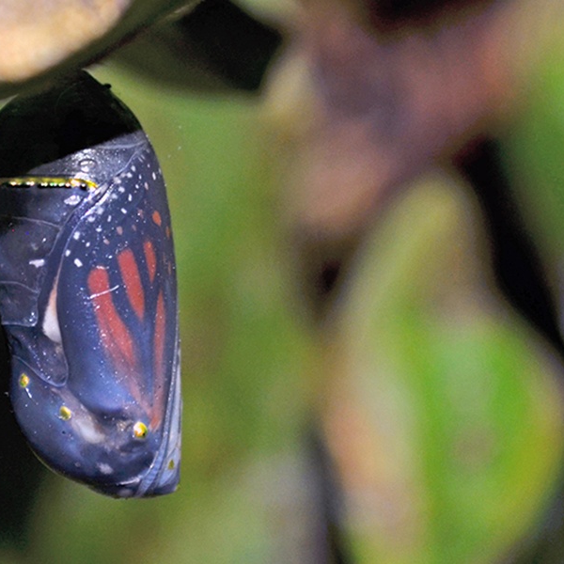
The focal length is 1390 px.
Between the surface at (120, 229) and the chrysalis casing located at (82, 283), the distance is 0.4 centimetres.
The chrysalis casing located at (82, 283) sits 8.7 centimetres from the camera.
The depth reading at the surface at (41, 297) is 8.8 centimetres.
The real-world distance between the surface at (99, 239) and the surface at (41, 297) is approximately 0.5 centimetres.
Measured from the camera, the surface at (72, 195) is 8.7 centimetres away.
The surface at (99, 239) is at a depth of 8.7 centimetres.
